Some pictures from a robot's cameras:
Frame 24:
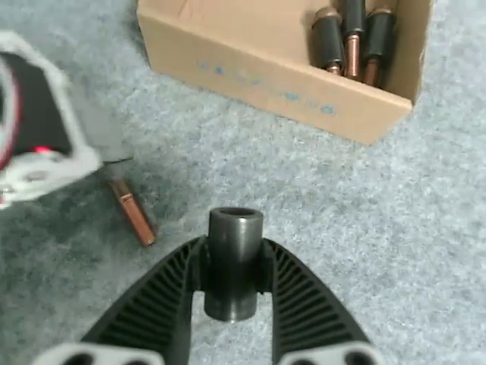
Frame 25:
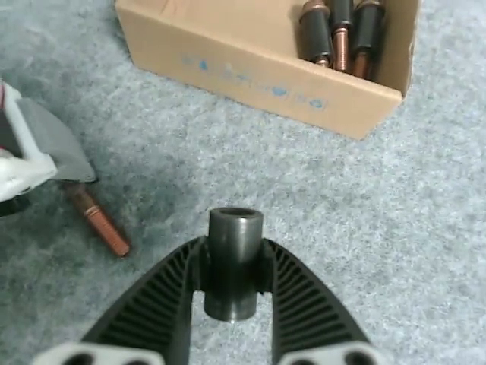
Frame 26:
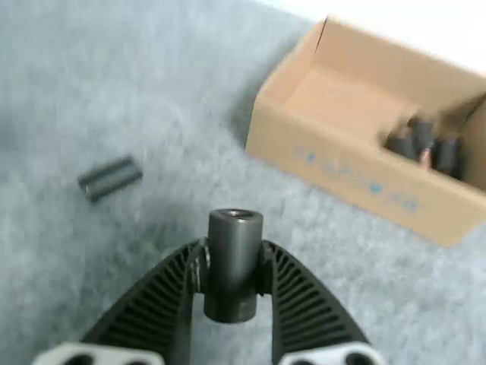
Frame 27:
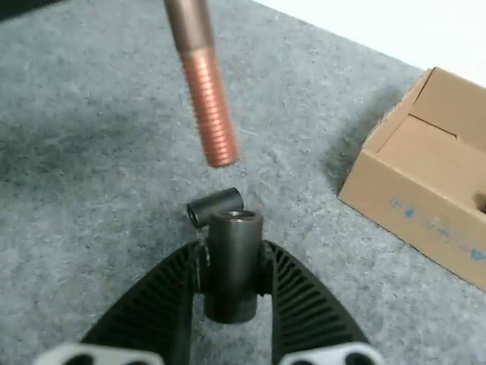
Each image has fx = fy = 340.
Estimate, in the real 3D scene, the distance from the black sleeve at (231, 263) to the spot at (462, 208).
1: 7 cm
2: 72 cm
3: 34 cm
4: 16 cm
4
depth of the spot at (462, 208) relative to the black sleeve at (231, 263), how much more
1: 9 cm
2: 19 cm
1
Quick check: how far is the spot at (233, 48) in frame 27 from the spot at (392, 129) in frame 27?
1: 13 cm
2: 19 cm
2
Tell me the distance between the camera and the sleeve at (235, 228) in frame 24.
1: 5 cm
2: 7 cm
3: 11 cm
3
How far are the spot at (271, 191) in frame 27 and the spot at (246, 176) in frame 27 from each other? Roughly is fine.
2 cm
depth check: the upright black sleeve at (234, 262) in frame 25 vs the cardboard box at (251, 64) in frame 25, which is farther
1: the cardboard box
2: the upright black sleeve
1
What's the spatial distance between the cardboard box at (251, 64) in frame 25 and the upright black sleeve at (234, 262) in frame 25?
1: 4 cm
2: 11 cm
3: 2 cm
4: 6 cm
2
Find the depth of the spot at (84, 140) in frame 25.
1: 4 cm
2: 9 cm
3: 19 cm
3
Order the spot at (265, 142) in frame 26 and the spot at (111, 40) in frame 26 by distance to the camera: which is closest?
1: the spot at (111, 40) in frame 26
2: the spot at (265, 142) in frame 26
2
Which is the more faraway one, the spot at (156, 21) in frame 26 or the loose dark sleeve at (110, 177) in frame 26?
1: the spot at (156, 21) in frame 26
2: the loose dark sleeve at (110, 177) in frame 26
1
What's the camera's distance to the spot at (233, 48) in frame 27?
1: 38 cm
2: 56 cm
1
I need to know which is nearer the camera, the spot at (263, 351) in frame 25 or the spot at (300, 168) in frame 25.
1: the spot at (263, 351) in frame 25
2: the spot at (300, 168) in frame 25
1
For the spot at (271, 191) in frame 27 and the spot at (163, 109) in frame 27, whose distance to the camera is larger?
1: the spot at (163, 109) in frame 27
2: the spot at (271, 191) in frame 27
1
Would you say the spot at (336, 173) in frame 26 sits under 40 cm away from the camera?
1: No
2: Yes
2
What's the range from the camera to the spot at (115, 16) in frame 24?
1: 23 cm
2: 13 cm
1
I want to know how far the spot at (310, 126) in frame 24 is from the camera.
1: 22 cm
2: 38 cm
1
